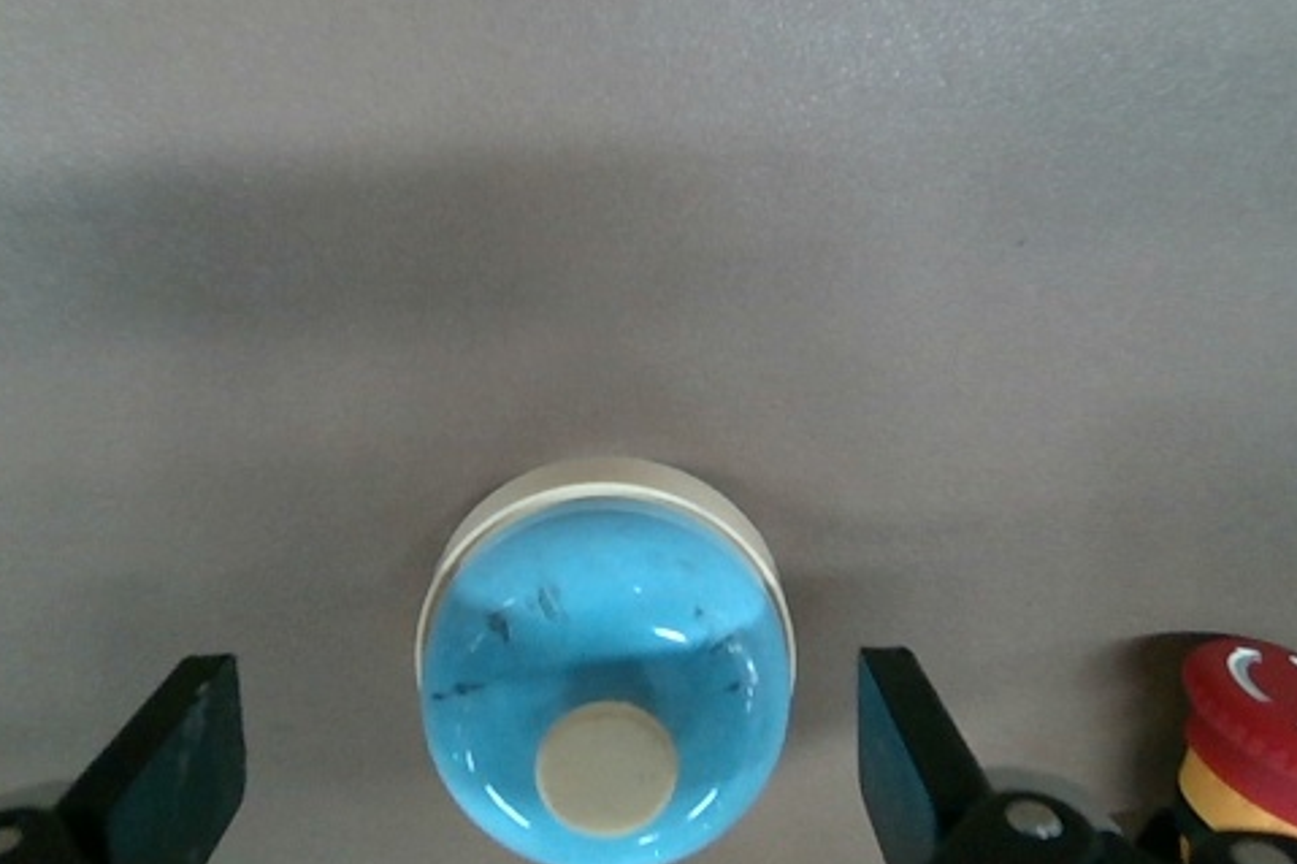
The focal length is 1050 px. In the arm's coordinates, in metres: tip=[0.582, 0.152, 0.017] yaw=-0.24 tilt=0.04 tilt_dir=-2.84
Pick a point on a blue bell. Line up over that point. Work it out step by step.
Blue bell: at (607, 664)
Where the gripper would land: (548, 670)
Gap right in the picture: about 0.009 m
Gap up in the picture: about 0.007 m
Picture right, in the arm's axes = (cos(yaw), sin(yaw)) = (cos(-0.24), sin(-0.24)) = (0.971, -0.238)
Picture up, in the arm's axes = (-sin(yaw), cos(yaw)) = (0.238, 0.971)
Move = gap right * picture right + gap up * picture up = 0.009 * (0.971, -0.238) + 0.007 * (0.238, 0.971) = (0.010, 0.005) m
New position = tip + move = (0.582, 0.152) + (0.010, 0.005) = (0.592, 0.157) m
Length of the move = sqrt(0.010^2 + 0.005^2) = 0.011 m
Lined up to begin with (within 0.02 m)? 0.011 < 0.02, so yes
